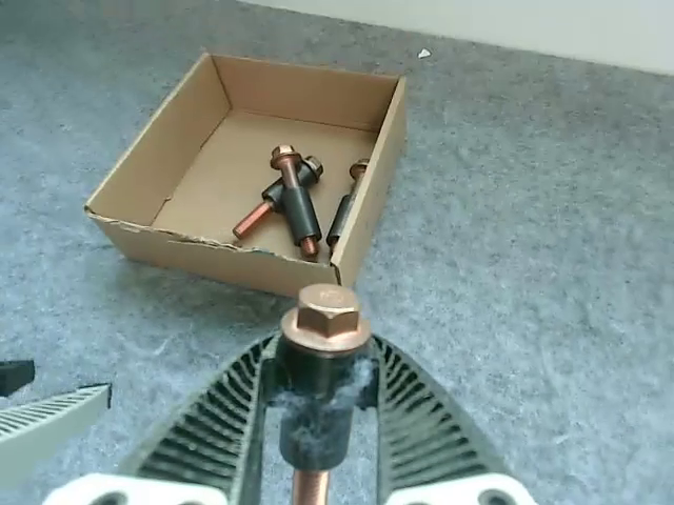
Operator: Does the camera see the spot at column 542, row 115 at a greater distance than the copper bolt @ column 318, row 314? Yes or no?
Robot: yes
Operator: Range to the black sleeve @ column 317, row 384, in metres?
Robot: 0.11 m
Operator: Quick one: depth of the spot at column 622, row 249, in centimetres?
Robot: 28 cm
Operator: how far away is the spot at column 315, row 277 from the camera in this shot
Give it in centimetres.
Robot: 25 cm
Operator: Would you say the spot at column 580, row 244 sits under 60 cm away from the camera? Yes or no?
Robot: yes
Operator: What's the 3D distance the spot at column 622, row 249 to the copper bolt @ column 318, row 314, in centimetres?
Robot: 24 cm
